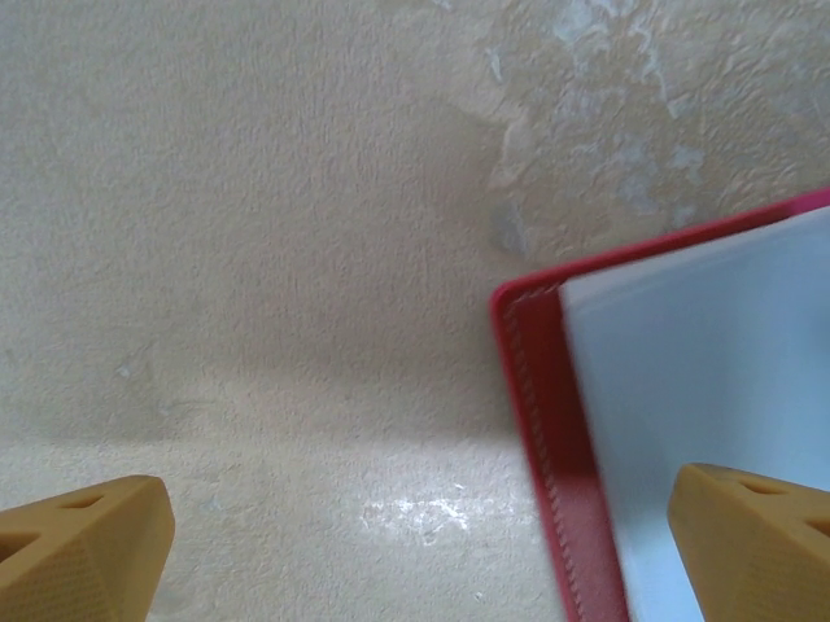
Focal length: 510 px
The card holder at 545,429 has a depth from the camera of one hundred five millimetres.
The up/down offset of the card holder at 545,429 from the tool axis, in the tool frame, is three millimetres up.
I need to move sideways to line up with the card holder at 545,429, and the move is twenty-seven millimetres right.
